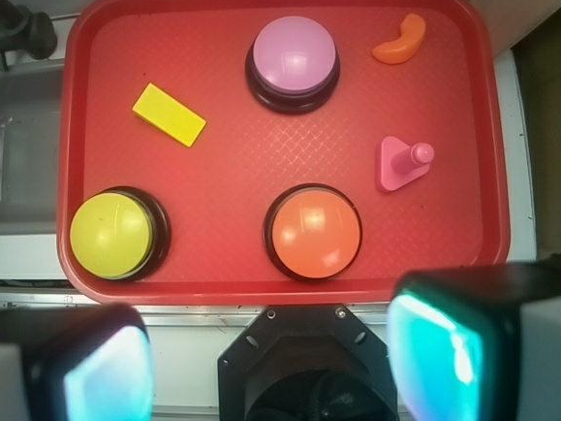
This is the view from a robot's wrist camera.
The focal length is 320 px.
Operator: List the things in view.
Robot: Red tray, three round buttons, yellow block, orange curved piece, pink triangular piece with a peg, gripper fingers
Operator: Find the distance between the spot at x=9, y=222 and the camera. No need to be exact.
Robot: around 29 centimetres
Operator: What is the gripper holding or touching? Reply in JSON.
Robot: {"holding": null, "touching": null}
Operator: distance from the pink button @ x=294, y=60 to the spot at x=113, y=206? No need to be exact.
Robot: around 19 centimetres
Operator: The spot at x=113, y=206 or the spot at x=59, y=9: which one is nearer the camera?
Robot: the spot at x=113, y=206
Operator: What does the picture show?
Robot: A robot gripper's view from above of a red tray holding three round push buttons and a few small colourful objects.
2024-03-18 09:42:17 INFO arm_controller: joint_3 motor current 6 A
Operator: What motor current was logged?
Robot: 6 A
